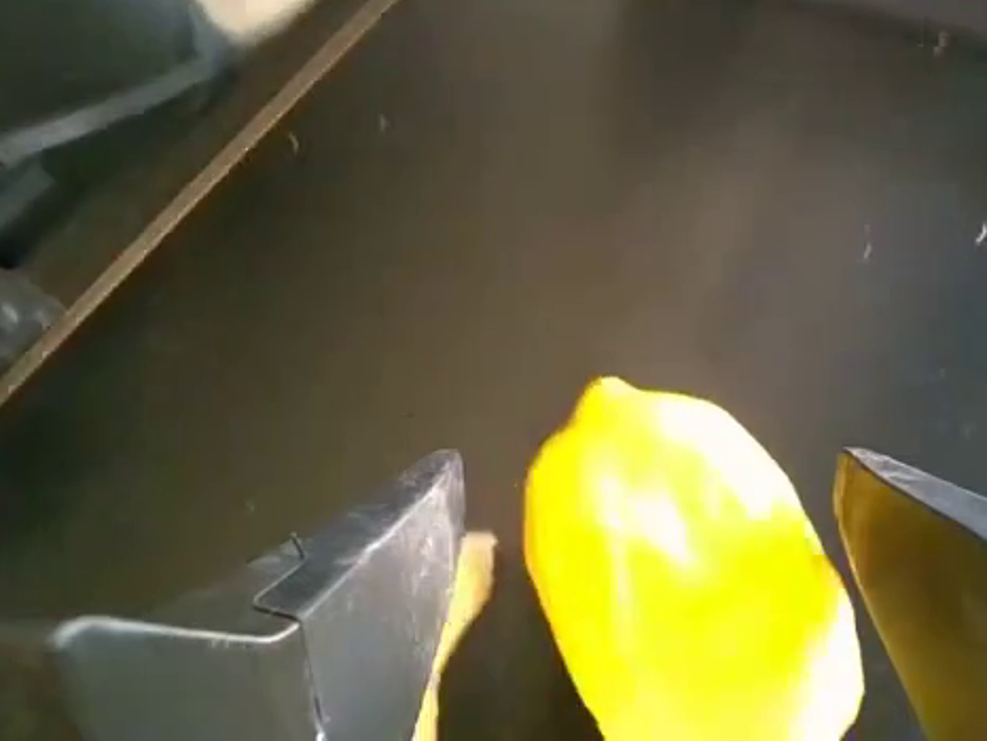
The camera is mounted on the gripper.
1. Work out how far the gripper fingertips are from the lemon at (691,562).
1.5cm
